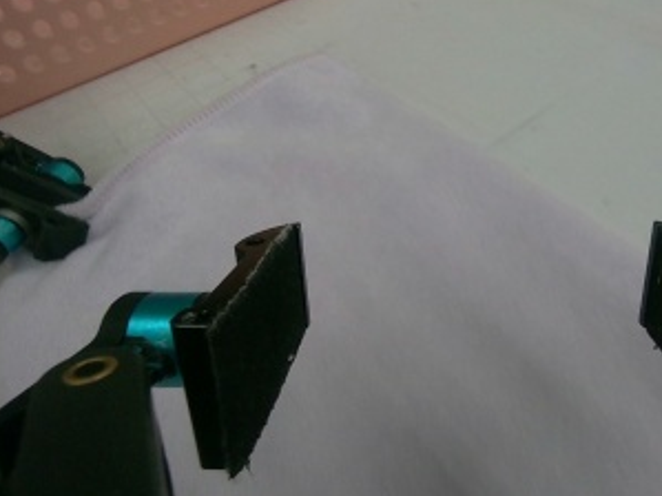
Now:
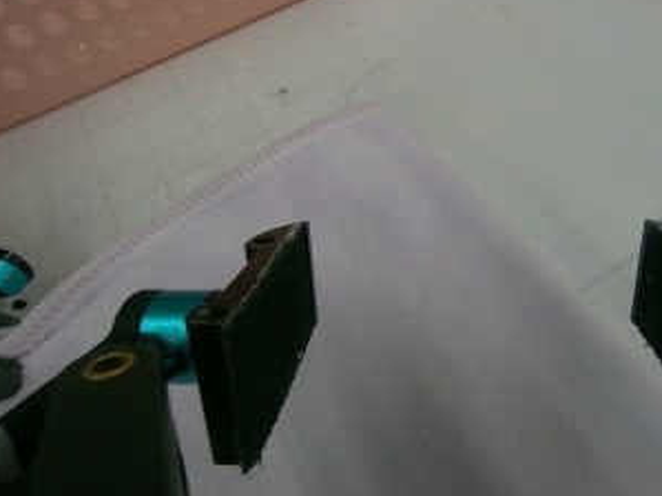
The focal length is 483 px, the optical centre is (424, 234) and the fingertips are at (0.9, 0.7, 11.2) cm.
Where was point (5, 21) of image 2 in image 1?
[33, 16]
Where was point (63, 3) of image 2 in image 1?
[78, 4]
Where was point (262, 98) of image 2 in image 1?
[236, 71]
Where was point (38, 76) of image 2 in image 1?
[53, 63]
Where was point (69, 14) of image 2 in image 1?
[82, 14]
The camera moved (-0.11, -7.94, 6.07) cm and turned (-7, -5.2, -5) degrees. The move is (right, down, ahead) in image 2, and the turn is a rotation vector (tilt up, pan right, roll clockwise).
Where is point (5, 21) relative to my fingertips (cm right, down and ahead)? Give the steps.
In image 1: (33, 16)
Lens distortion: small
With the camera's turn undone = (33, 16) rotated by (7, 5.2, 5) degrees = (100, -74)
Disparity in x = 100 - 5 = 95 px
Pixels from centre = 100 - 424 = -324 px
Depth = (focal length * move right - pixels from centre * move ahead) / disparity = (483 * (-0.11) - (-324) * 6.07) / 95 = (-53.13 - (-1966.68)) / 95 = 1913.55 / 95 = 20.1 cm
Right of the camera: about -17.6 cm
Down from the camera: about -9.0 cm
Offset = (right, down, depth) - fingertips = (-17.6, -9.0, 20.1) - (0.9, 0.7, 11.2) = (-18.5, -9.7, 8.9) cm
Would closing now pinch that exact spot? no
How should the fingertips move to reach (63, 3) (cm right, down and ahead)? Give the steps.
In image 1: (78, 4)
Lens distortion: small
With the camera's turn undone = (78, 4) rotated by (7, 5.2, 5) degrees = (143, -86)
Disparity in y = -86 - 3 = -89 px
Pixels from centre = -86 - 234 = -320 px
Depth = (focal length * move down - pixels from centre * move ahead) / disparity = (483 * (-7.94) - (-320) * 6.07) / (-89) = (-3835.02 - (-1942.4)) / (-89) = -1892.62 / (-89) = 21.3 cm
Right of the camera: about -16.1 cm
Down from the camera: about -10.3 cm
Offset = (right, down, depth) - fingertips = (-16.1, -10.3, 21.3) - (0.9, 0.7, 11.2) = (-17.0, -11.0, 10.1) cm
Would closing now pinch that exact spot? no
